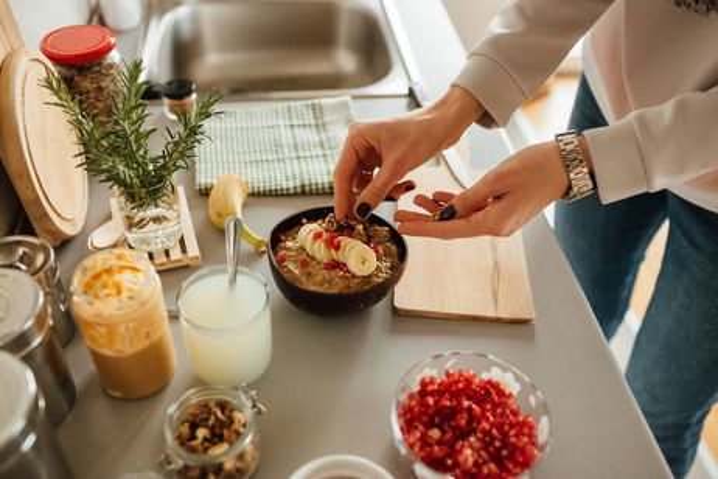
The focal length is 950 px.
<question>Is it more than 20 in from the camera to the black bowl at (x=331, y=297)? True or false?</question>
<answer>true</answer>
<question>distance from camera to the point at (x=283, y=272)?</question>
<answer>about 33.9 in</answer>
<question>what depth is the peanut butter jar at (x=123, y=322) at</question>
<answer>about 29.2 in</answer>
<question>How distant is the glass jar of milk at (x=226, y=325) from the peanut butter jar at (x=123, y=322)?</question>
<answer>about 3.7 in</answer>
